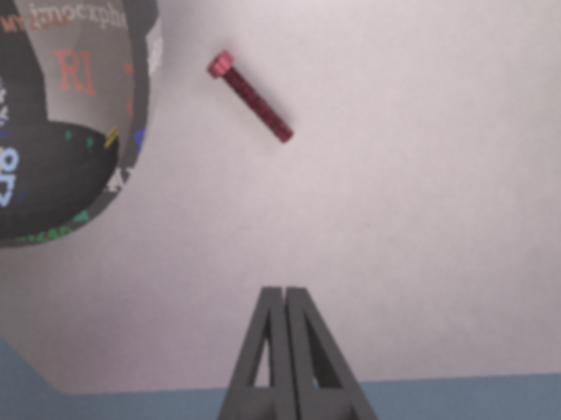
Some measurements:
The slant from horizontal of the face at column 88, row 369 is 0°.
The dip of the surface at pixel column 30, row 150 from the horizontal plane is 46°.
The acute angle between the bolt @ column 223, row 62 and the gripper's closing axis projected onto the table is 45°.
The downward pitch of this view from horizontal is 51°.
